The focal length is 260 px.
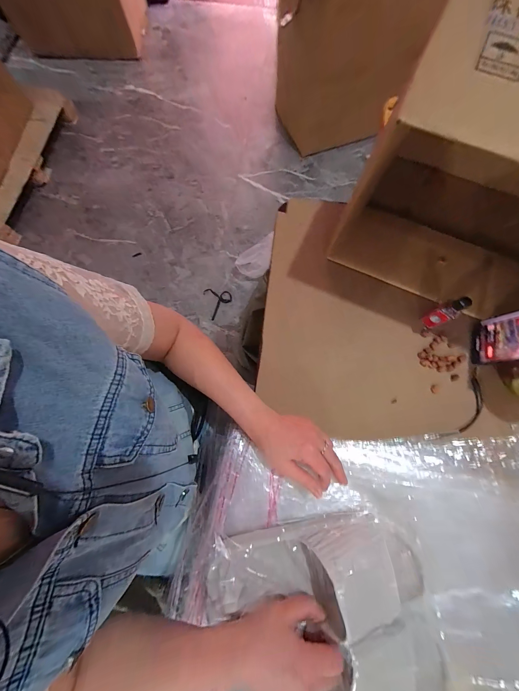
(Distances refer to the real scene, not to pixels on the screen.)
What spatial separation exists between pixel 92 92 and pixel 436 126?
2343 millimetres

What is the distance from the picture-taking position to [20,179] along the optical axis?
1.39 metres

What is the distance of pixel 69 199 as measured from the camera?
4.585 feet

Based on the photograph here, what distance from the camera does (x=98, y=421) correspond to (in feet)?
0.72

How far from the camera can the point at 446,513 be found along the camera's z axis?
0.36 meters

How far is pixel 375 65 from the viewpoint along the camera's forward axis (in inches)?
46.19

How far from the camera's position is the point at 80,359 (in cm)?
20.7

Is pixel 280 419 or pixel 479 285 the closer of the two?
pixel 280 419

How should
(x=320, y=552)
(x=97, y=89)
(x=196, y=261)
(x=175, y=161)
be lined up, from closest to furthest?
1. (x=320, y=552)
2. (x=196, y=261)
3. (x=175, y=161)
4. (x=97, y=89)

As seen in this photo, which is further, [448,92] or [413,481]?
[413,481]

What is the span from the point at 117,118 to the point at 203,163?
2.231 ft

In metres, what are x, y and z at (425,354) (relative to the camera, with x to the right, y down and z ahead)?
(0.281, 0.014, 0.436)

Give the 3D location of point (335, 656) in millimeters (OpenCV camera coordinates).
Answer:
(85, 350, 289)

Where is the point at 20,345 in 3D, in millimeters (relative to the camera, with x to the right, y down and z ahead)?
(-167, 0, 179)

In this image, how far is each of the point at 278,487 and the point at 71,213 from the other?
1760mm

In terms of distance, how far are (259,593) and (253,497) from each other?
11.2cm

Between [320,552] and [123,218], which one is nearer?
[320,552]

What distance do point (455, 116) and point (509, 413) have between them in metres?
0.43

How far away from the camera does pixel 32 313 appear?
0.587 ft

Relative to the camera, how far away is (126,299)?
303mm

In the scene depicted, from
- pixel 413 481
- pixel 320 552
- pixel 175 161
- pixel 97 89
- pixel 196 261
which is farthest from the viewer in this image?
pixel 97 89

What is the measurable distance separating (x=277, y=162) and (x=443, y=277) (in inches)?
50.34

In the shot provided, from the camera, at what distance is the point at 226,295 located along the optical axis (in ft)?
4.03
